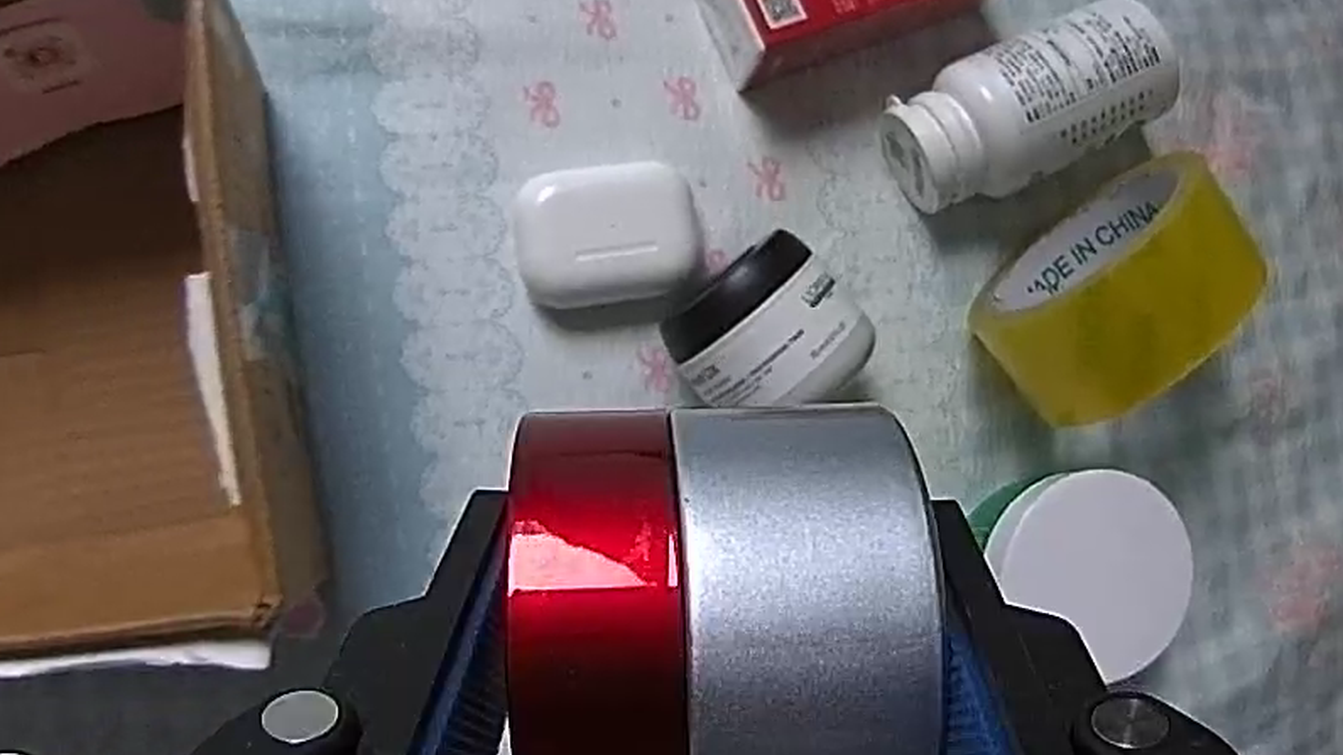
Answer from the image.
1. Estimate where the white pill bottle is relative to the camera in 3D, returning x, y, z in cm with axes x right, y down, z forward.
(10.4, -5.4, 33.1)
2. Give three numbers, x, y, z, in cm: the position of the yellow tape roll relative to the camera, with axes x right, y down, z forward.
(11.8, 1.4, 28.6)
